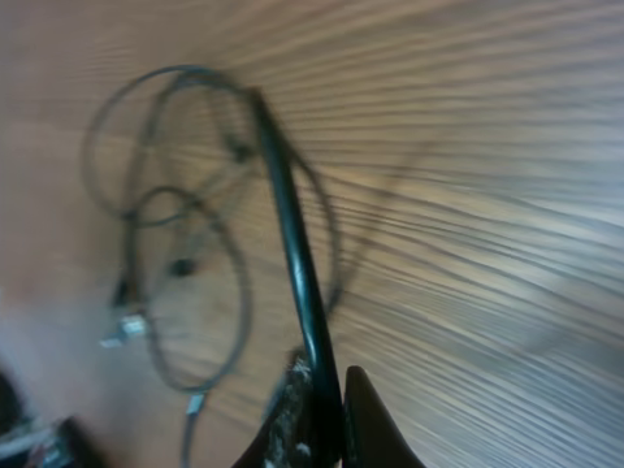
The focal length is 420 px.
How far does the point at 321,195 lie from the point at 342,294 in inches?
2.57

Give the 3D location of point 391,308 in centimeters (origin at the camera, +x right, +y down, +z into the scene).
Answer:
(4.6, 4.3, 24.1)

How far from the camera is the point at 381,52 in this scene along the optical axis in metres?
0.24

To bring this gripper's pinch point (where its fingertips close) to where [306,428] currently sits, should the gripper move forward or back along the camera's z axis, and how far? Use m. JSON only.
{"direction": "back", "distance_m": 0.028}

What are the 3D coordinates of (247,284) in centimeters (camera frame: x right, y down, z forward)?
(-4.8, 3.8, 32.7)

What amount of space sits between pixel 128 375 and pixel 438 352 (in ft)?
1.19

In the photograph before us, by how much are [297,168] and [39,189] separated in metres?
0.53

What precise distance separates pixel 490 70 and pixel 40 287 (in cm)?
67.6

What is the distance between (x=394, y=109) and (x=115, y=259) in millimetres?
370

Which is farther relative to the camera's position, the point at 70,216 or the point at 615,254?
the point at 70,216

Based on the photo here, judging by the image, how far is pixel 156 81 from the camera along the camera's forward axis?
41.9 cm

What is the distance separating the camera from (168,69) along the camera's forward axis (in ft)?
1.33

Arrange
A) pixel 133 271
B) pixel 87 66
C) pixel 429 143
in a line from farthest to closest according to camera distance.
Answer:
pixel 87 66, pixel 133 271, pixel 429 143

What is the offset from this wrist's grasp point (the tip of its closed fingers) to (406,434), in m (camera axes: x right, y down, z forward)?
(0.047, 0.079, 0.140)

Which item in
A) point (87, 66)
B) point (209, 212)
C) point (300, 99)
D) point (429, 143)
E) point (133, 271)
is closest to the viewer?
point (429, 143)

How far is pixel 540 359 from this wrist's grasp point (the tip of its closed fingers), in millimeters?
137

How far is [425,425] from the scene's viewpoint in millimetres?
226

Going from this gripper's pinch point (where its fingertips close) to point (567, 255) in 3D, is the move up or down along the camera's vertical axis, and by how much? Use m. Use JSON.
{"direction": "up", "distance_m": 0.025}

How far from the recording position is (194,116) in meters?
0.38

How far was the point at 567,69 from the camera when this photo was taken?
0.18 meters

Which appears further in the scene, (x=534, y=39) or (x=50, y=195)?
(x=50, y=195)

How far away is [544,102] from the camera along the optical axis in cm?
18.5

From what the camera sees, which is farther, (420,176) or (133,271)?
(133,271)

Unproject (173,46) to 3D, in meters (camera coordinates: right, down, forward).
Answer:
(-0.128, -0.175, 0.399)

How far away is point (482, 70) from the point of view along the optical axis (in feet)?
0.67

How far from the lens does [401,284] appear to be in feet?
0.78

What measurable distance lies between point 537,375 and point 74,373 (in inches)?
22.06
